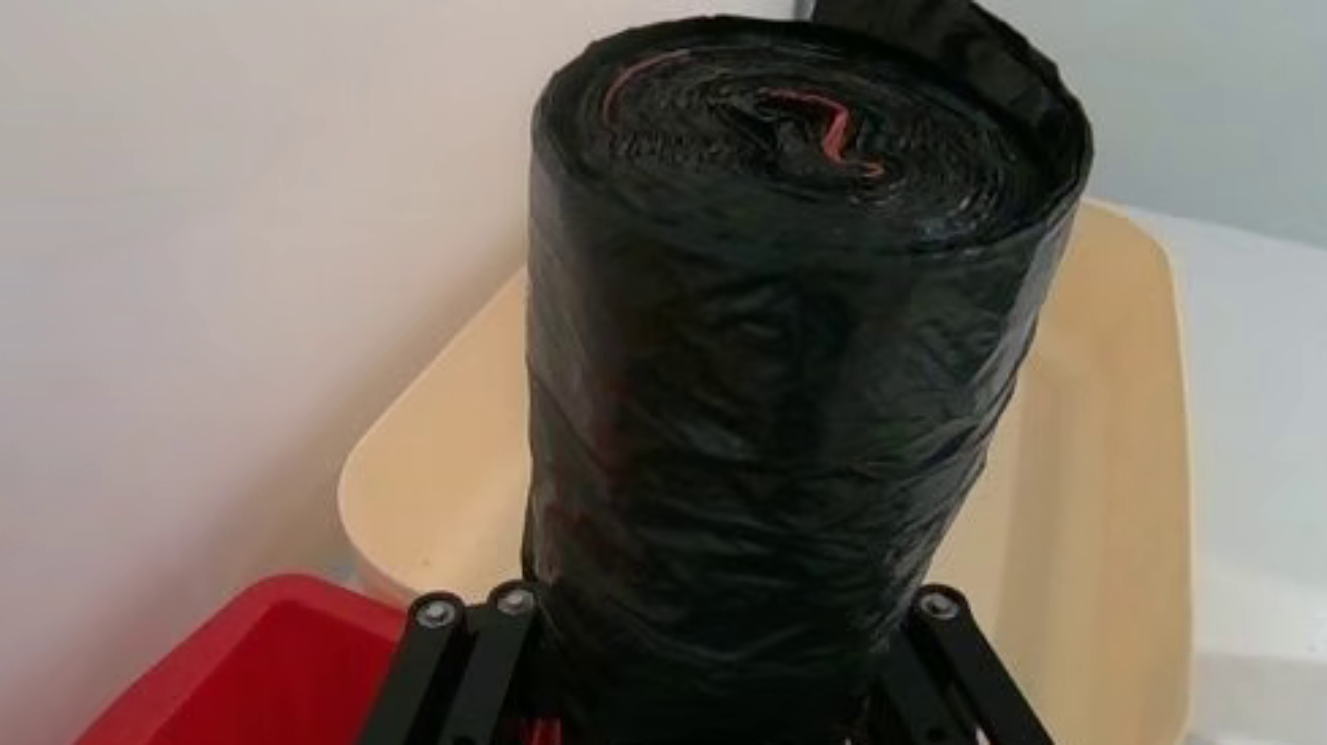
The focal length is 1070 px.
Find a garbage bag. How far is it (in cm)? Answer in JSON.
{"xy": [798, 227], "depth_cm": 8.4}
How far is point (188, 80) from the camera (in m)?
0.267
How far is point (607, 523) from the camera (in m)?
0.108
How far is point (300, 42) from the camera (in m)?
0.304
